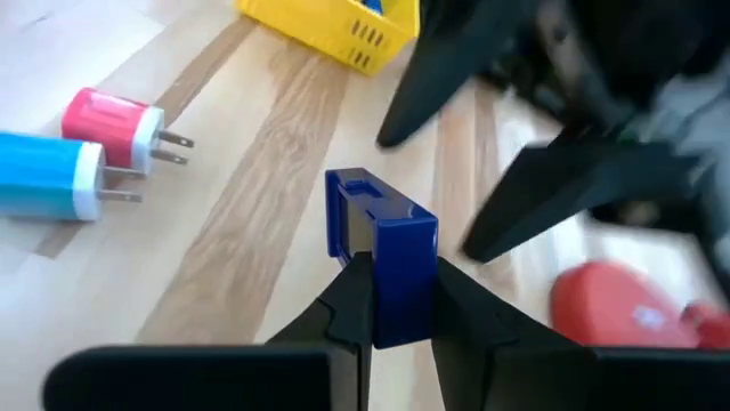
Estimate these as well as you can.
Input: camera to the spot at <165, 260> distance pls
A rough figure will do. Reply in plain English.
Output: Close to 17 centimetres.
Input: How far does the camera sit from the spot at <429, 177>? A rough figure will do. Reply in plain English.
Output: Approximately 30 centimetres.
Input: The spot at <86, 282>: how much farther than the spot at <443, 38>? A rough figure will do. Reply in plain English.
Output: It's 4 centimetres deeper.
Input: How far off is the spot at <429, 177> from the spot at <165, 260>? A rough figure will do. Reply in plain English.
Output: ~20 centimetres
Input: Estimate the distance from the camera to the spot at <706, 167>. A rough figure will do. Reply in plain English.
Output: The spot at <706, 167> sits about 13 centimetres away.
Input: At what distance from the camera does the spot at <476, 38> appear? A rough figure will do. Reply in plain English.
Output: Its depth is about 10 centimetres.
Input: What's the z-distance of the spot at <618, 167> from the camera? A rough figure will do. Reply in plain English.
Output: Maybe 12 centimetres.
